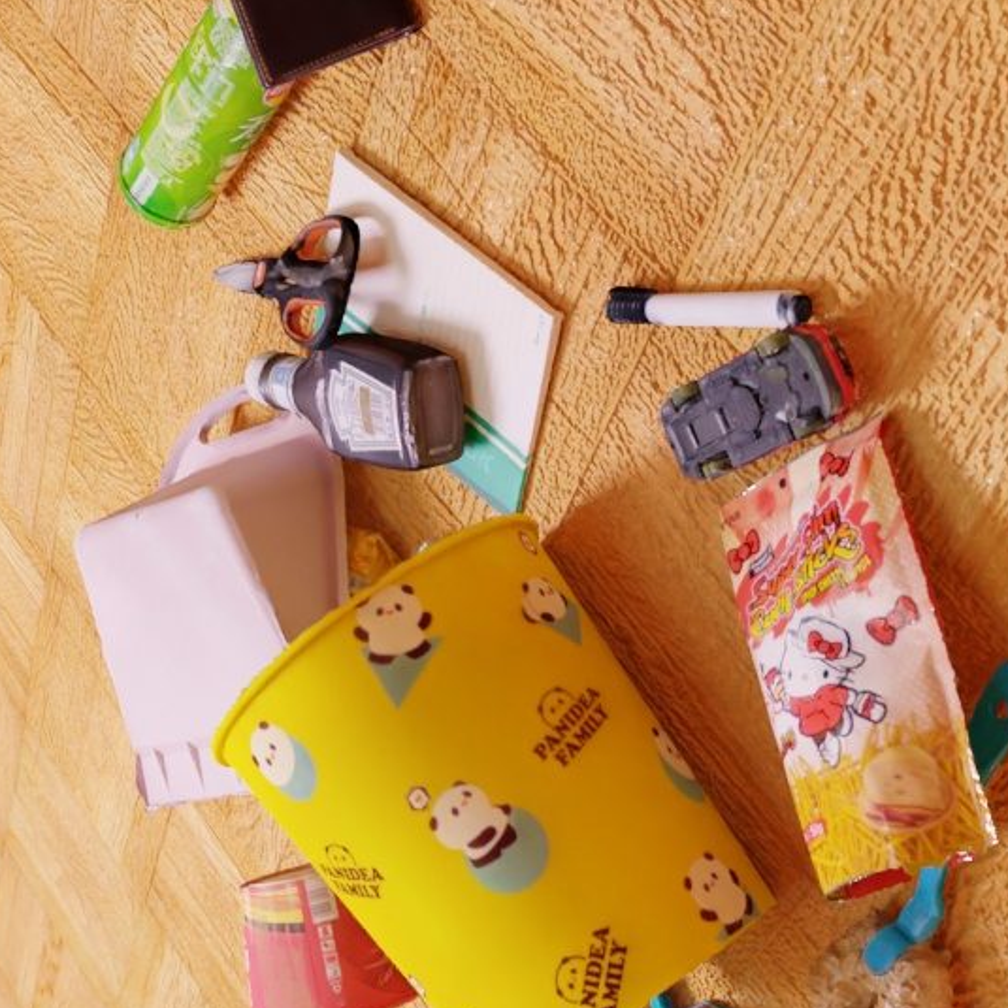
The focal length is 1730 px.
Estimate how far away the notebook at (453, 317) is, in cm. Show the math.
Edge pixels: (339, 152), (513, 512)
True span parallel to the image plane ≈ 24.4 cm
Span in the image = √((513 − 339)² + (512 − 152)²) = 400 px
Distance from the camera = focal length × true span ÷ span in the image = 1730 × 24.4 ÷ 400 = 105.5 cm
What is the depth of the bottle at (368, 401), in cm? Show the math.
Edge pixels: (246, 379), (464, 415)
True span parallel to the image plane ≈ 14.0 cm
Span in the image = √((464 − 246)² + (415 − 379)²) = 221 px
Distance from the camera = focal length × true span ÷ span in the image = 1730 × 14.0 ÷ 221 = 109.6 cm
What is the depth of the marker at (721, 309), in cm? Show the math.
Edge pixels: (605, 305), (812, 310)
True span parallel to the image plane ≈ 10.3 cm
Span in the image = √((812 − 605)² + (310 − 305)²) = 207 px
Distance from the camera = focal length × true span ÷ span in the image = 1730 × 10.3 ÷ 207 = 86.1 cm
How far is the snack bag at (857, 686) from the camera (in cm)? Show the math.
Edge pixels: (792, 459), (913, 875)
True span parallel to the image plane ≈ 20.4 cm
Span in the image = √((913 − 792)² + (875 − 459)²) = 433 px
Distance from the camera = focal length × true span ÷ span in the image = 1730 × 20.4 ÷ 433 = 81.5 cm
